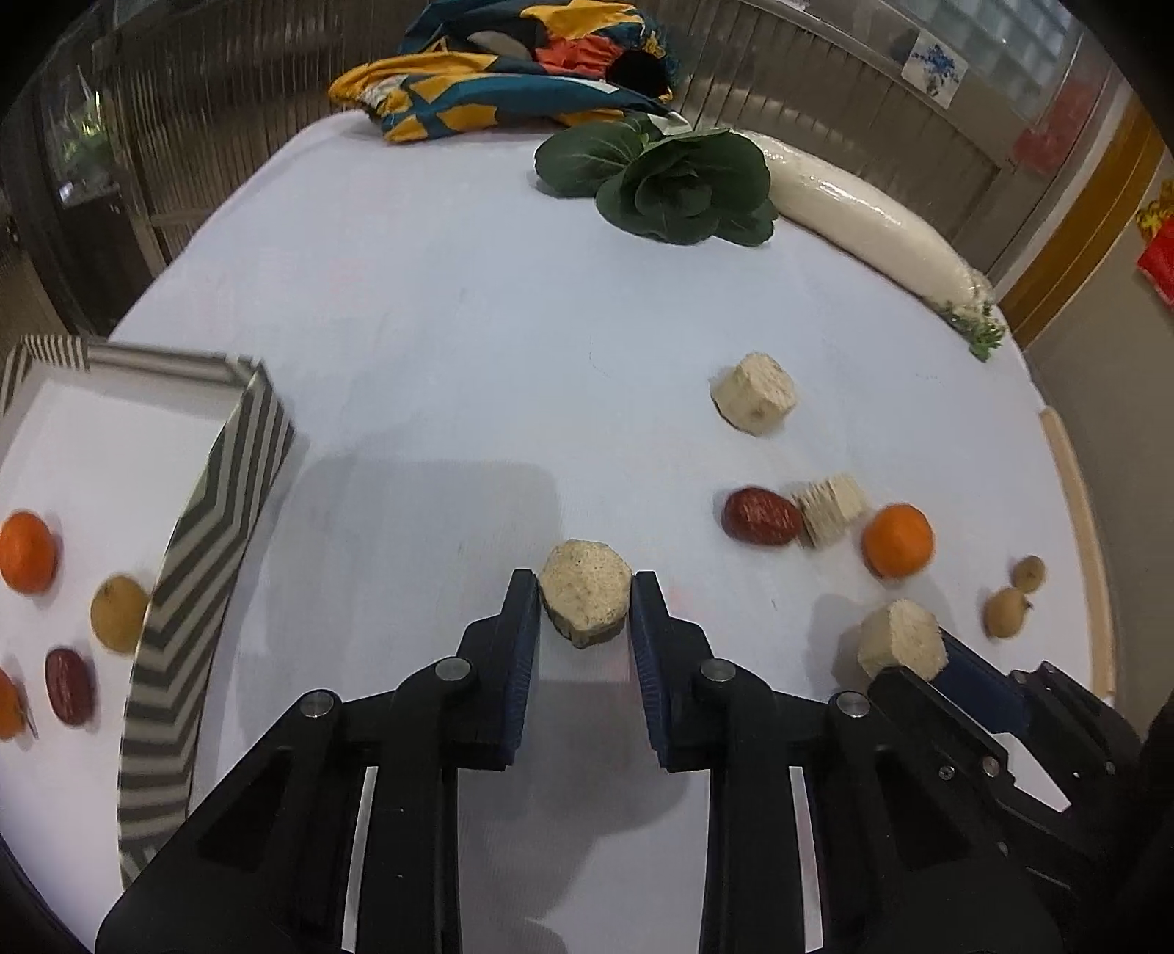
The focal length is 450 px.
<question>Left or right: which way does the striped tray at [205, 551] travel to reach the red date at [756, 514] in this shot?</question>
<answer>right</answer>
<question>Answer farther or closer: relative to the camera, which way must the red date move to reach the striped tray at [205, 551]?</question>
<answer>closer</answer>
